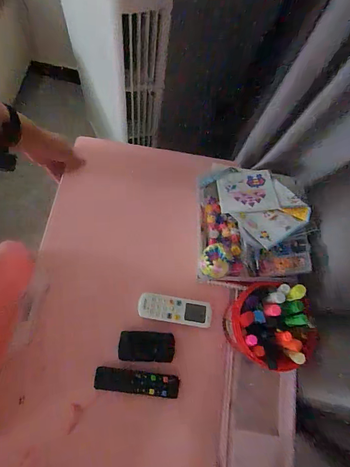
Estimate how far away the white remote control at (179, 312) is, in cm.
57.4
